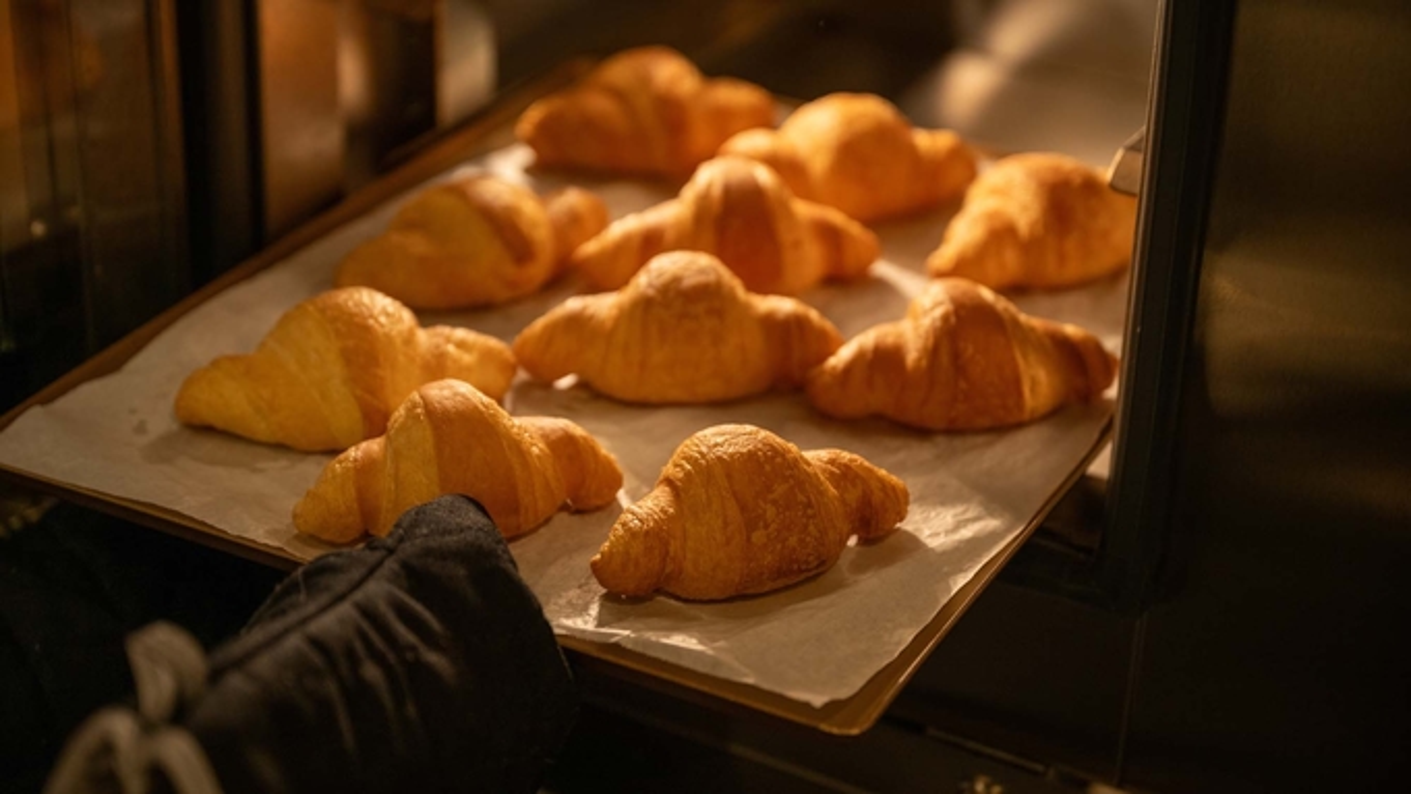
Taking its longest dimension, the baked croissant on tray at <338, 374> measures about 12.3 centimeters.
